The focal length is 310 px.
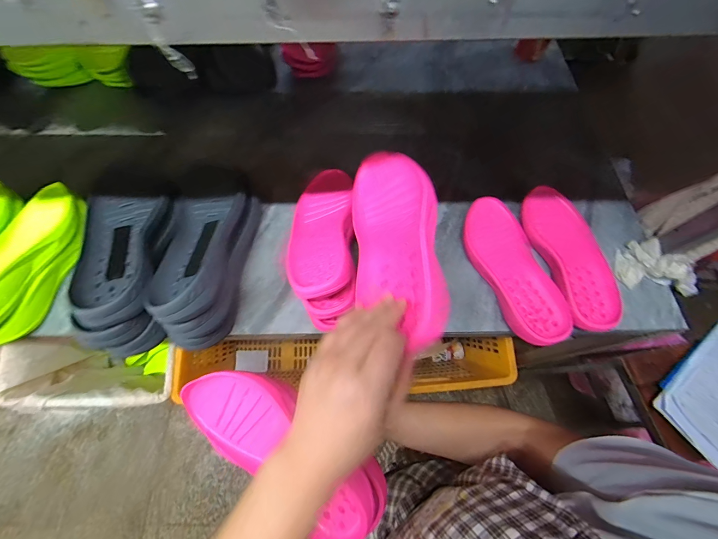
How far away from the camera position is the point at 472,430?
0.39m

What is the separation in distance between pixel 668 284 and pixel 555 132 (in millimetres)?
359

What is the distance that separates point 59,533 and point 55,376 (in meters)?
0.70

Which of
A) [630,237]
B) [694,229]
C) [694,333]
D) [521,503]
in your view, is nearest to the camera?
[521,503]

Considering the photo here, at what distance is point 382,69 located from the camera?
711mm

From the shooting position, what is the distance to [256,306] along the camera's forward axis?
0.48 meters

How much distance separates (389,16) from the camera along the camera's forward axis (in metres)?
0.18

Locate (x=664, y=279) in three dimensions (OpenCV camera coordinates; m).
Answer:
(0.477, 0.015, 0.476)

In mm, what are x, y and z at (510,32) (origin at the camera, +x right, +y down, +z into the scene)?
(92, -144, 185)

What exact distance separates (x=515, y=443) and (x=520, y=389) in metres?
1.14

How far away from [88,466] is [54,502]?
14.0cm

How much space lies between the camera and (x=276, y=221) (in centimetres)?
54.2

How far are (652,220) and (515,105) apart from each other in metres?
0.37

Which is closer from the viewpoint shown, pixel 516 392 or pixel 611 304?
pixel 611 304

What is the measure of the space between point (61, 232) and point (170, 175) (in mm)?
178

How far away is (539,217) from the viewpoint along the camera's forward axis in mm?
513

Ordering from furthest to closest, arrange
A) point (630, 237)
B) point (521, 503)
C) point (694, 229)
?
1. point (630, 237)
2. point (694, 229)
3. point (521, 503)

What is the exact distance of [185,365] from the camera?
2.970 feet

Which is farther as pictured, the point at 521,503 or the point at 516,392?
the point at 516,392

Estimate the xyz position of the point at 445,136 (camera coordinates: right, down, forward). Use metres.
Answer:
(0.176, -0.271, 0.620)

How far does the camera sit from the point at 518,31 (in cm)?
18.4

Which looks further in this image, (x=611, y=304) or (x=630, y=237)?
(x=630, y=237)

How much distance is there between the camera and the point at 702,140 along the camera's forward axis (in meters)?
0.51
